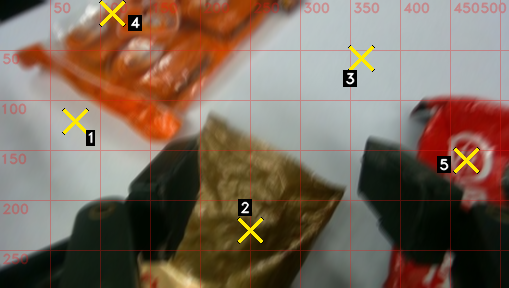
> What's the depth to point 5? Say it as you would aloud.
Thirteen centimetres
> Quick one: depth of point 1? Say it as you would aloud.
Twenty centimetres
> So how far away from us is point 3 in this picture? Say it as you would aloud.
Twenty centimetres
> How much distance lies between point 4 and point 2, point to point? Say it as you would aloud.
Twenty-three centimetres
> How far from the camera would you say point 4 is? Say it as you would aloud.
Twenty-three centimetres
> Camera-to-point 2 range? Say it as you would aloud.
Twelve centimetres
